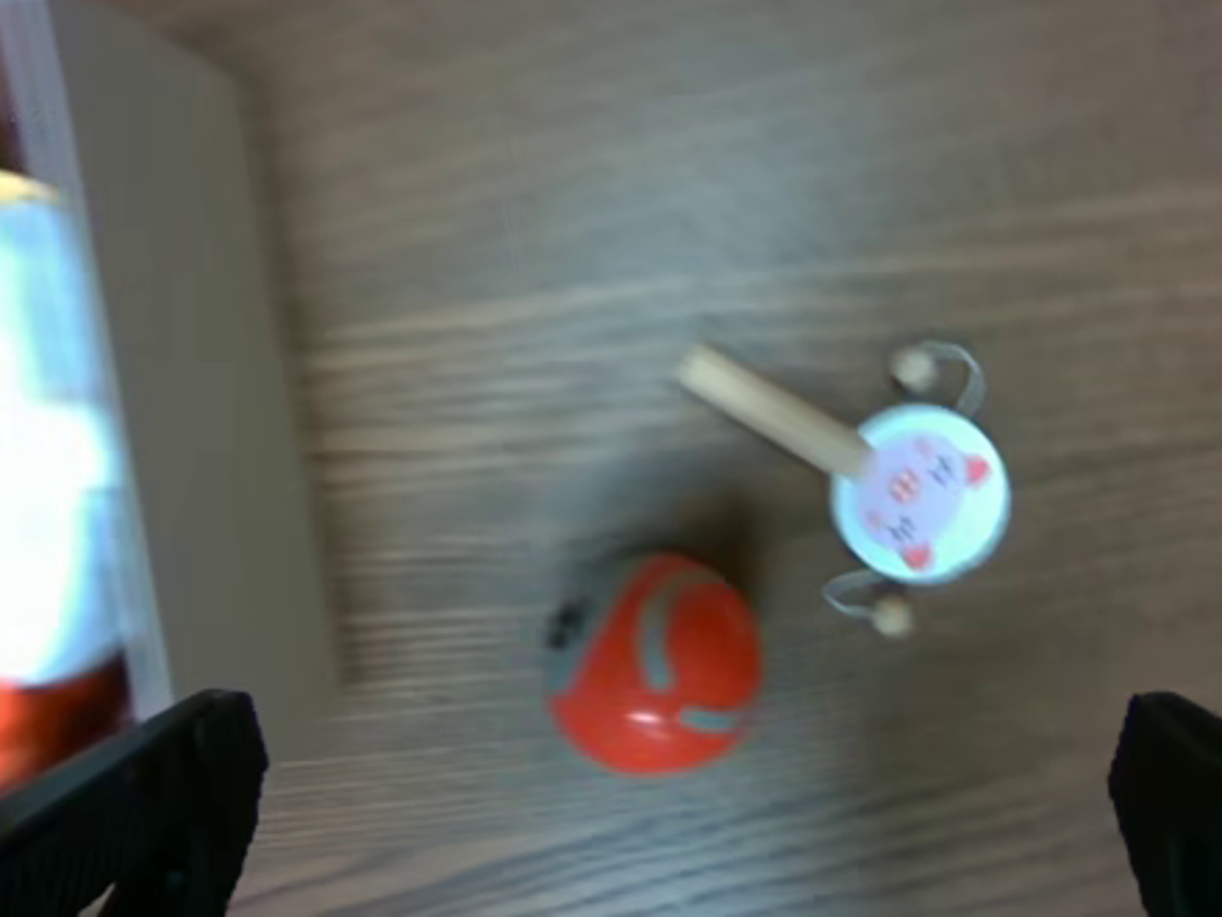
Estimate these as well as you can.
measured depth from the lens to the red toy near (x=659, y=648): 21.7 centimeters
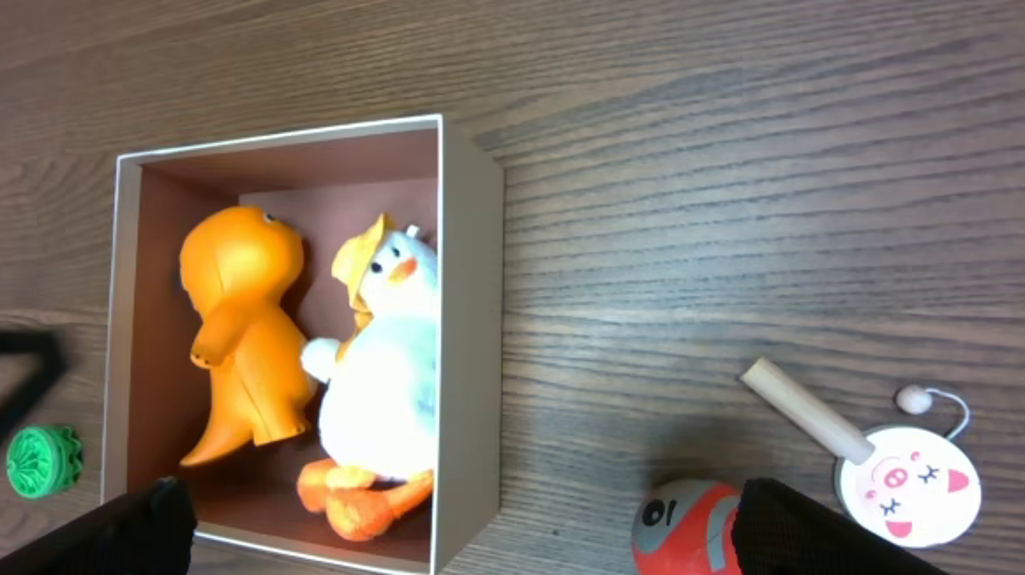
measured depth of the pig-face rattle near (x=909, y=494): 23.7 centimeters
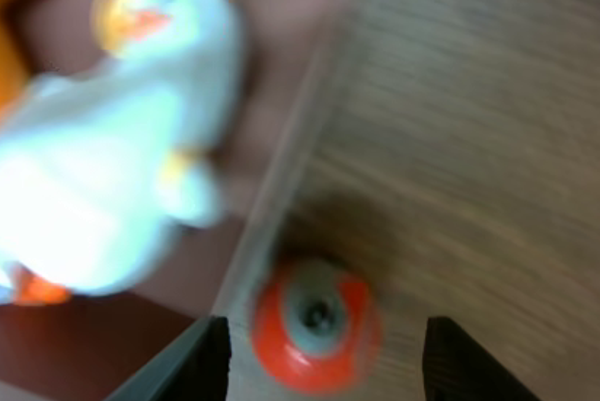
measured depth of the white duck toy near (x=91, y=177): 15.7 centimeters
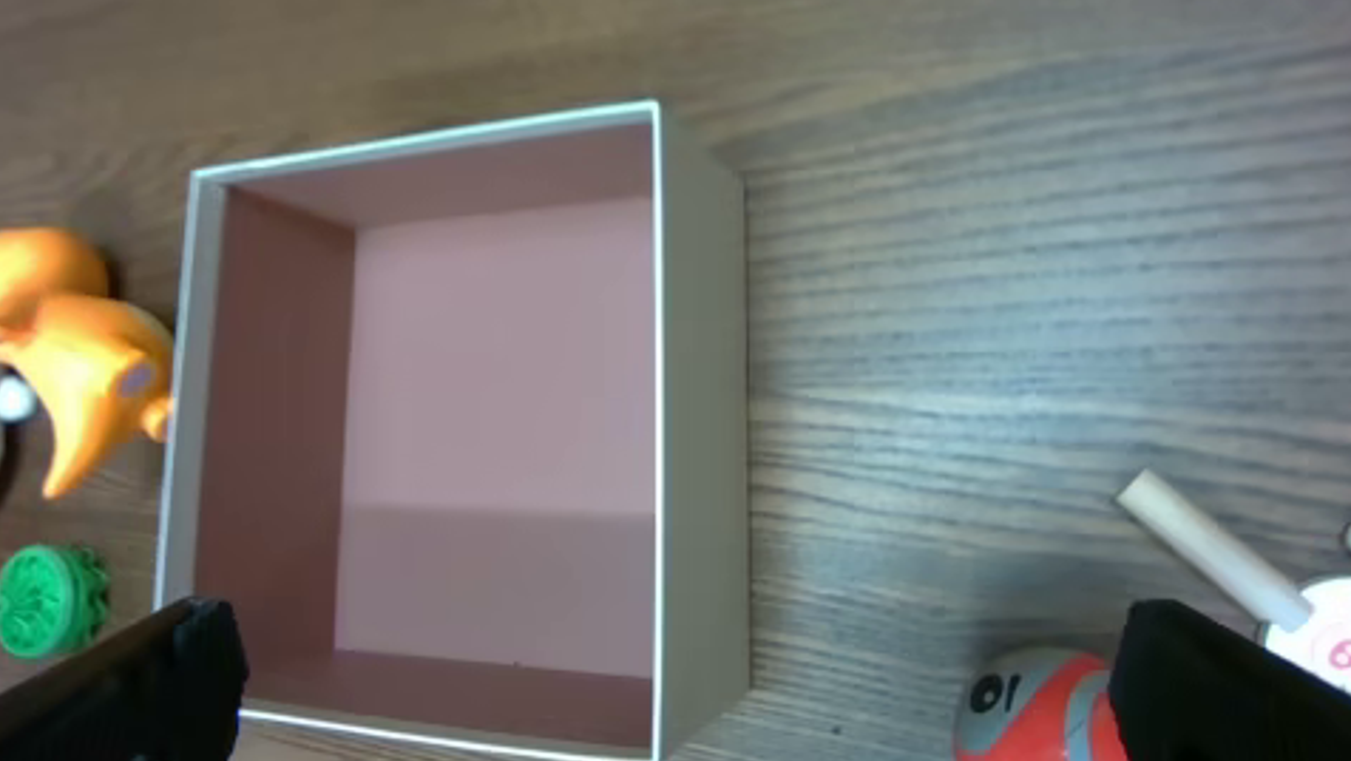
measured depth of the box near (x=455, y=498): 38.6 centimeters
